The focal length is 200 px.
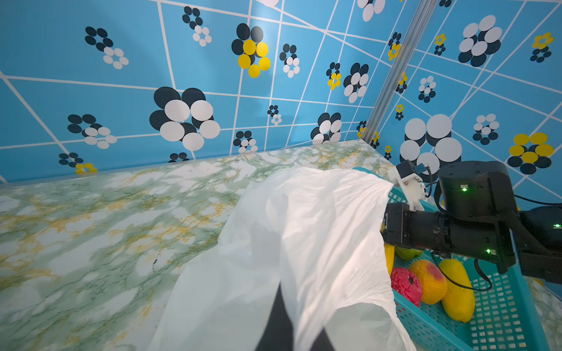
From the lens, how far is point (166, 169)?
1.671ft

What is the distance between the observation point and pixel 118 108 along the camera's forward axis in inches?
17.17

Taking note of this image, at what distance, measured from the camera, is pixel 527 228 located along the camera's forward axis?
22.4 centimetres

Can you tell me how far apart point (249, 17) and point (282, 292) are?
53.4 centimetres

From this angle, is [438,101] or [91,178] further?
[438,101]

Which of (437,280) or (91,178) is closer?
(437,280)

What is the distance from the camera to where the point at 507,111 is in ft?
1.73

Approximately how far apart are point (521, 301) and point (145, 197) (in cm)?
71.0

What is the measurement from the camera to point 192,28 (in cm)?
42.1

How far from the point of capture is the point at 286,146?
2.406 ft

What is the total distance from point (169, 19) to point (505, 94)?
2.739 feet

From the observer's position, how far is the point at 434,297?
1.174ft

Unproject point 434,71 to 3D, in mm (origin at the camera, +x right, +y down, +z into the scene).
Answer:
(473, -286, 663)

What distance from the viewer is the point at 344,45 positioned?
0.61 metres

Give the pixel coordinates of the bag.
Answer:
(303, 237)

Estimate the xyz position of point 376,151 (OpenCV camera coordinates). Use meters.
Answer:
(0.346, -0.043, 0.817)

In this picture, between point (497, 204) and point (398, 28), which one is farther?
point (398, 28)

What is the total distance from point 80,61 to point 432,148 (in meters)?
0.96
